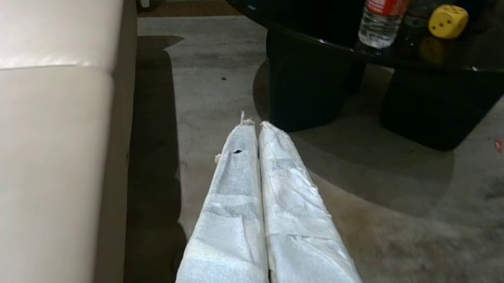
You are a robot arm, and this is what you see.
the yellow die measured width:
6.4 cm.
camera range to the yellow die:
72.2 cm.
